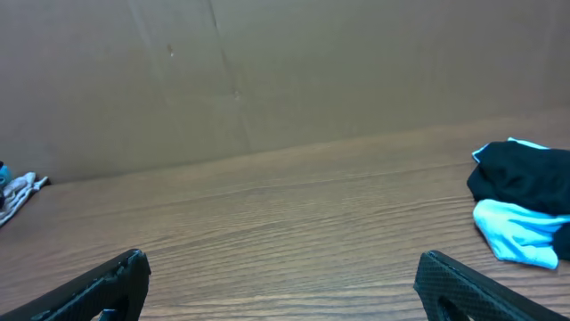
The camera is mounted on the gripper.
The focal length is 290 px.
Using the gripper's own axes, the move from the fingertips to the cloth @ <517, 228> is 9.4 inches right, 4.5 inches down and 6.5 inches forward.
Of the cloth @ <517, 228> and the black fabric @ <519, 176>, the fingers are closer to the cloth.
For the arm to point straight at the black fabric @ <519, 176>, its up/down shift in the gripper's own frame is 3.4 inches down.
